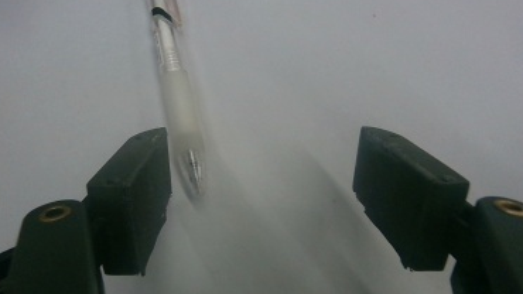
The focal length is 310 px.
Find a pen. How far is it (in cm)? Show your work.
Position in the image: (185, 140)
Opposite edges: (161, 91), (192, 86)
Apparent size = √((192 − 161)² + (91 − 86)²) = 31 px
Real size ≈ 1.3 cm
Depth = focal length × real size ÷ apparent size = 310 × 1.3 ÷ 31 = 13.0 cm
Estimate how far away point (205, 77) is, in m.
0.140
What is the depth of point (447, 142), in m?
0.126
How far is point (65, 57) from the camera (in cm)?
14.4
